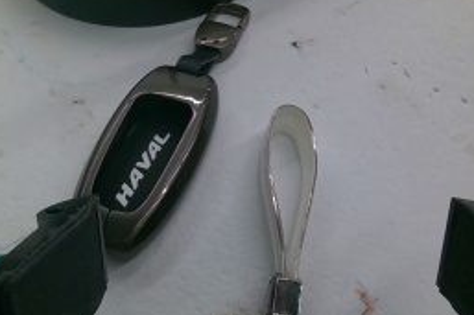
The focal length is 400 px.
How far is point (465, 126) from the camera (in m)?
0.186
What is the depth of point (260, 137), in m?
0.179
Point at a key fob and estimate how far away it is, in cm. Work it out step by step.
Pixel: (152, 144)
Endpoints: (122, 102), (206, 144)
Size in the image = √((206 - 122)² + (144 - 102)²) = 94 px
Physical size ≈ 3.9 cm
Depth = focal length · physical size / size in the image = 400 · 3.9 / 94 = 16.6 cm
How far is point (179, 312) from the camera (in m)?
0.139
